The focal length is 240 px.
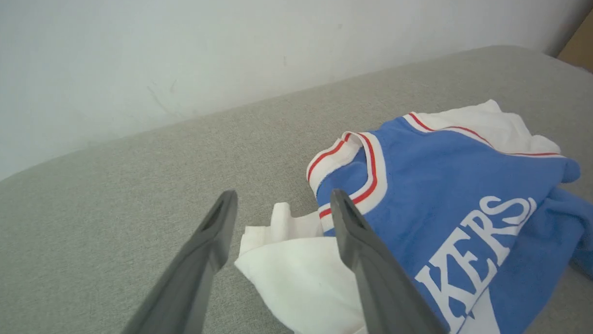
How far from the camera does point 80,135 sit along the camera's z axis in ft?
1.46

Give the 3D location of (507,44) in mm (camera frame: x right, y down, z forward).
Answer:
(673, -391, 739)

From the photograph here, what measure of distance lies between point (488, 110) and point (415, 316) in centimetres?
36.5

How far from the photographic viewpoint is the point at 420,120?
0.30m

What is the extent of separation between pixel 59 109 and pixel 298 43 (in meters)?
0.45

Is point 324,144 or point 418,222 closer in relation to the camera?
point 418,222

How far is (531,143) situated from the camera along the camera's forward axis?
0.890 feet

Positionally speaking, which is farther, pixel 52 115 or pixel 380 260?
pixel 52 115

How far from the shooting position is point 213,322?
0.17 meters

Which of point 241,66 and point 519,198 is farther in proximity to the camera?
point 241,66

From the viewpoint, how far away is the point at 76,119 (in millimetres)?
423

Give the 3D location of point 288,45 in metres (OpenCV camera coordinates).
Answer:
(-0.016, -0.246, 0.482)

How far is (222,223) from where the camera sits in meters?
0.09

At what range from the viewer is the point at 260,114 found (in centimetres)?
36.6

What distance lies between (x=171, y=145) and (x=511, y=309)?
1.232ft

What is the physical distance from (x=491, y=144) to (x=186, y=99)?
0.50 metres

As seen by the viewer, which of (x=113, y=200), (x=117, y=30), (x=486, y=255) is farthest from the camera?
(x=117, y=30)

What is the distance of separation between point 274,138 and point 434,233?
0.674 feet

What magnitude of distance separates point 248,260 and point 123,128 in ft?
1.50

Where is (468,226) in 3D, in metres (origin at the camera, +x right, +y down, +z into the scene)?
(0.127, 0.044, 0.179)

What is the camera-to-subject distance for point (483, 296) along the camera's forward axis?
0.557 ft

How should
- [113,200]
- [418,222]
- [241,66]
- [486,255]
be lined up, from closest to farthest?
[486,255] → [418,222] → [113,200] → [241,66]

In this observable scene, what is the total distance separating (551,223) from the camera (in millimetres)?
172
